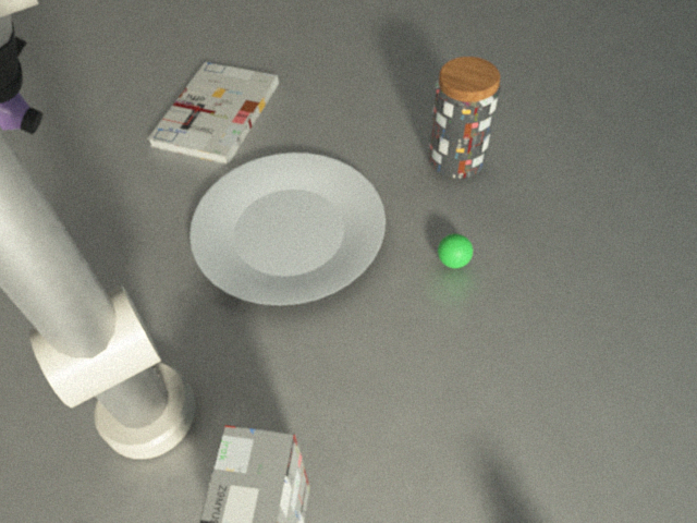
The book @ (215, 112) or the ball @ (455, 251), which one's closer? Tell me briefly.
Closer: the ball
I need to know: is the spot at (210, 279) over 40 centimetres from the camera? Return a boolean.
true
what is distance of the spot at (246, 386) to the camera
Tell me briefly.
Approximately 69.4 centimetres.
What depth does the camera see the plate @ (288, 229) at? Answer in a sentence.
It's roughly 82.1 centimetres from the lens.
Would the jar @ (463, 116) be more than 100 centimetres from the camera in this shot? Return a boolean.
false
